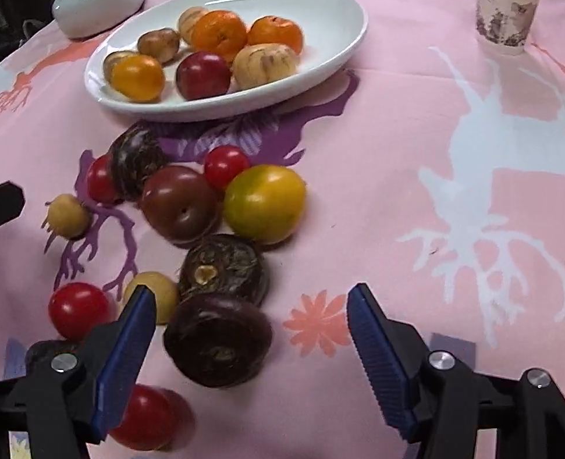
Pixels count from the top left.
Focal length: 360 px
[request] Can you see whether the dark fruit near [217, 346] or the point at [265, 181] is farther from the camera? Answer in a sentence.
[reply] The more distant is the point at [265, 181].
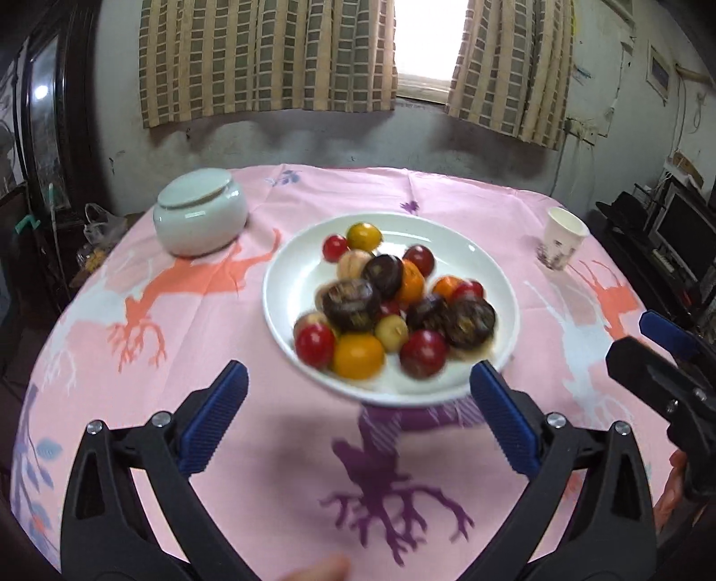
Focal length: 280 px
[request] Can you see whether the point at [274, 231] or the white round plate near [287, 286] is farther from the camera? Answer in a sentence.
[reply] The more distant is the point at [274, 231].
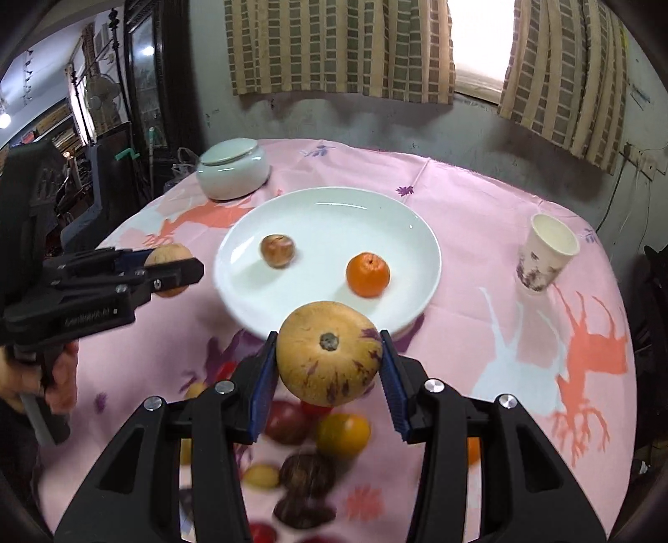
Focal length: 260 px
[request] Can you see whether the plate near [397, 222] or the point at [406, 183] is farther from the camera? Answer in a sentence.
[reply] The more distant is the point at [406, 183].
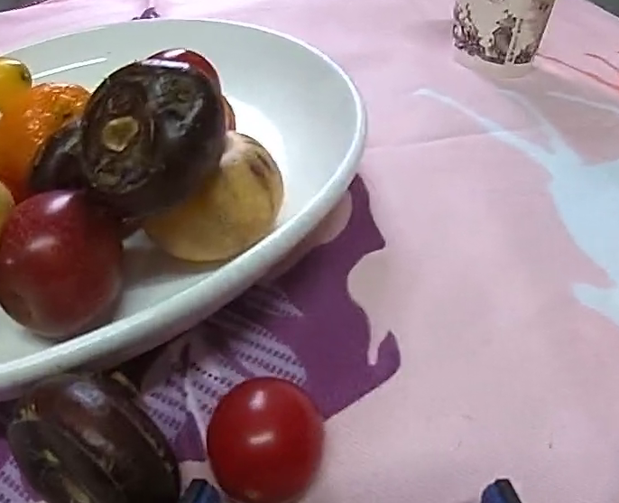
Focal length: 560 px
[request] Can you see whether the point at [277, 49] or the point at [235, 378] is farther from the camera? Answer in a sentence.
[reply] The more distant is the point at [277, 49].
